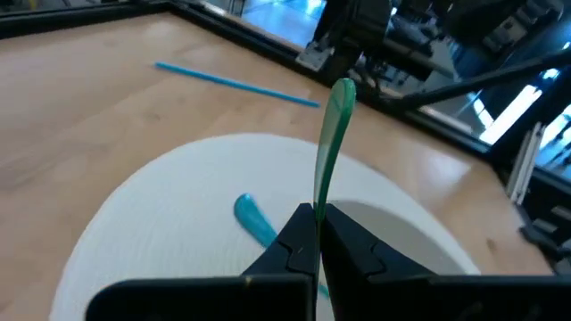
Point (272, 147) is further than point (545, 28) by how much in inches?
4.7 in
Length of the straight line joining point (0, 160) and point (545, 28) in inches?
17.3 in
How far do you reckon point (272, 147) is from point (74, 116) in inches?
8.0 in
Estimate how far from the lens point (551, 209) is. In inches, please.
22.6 in
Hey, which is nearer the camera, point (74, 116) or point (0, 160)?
point (0, 160)
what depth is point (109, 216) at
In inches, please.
8.3 in
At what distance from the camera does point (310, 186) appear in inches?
12.7 in
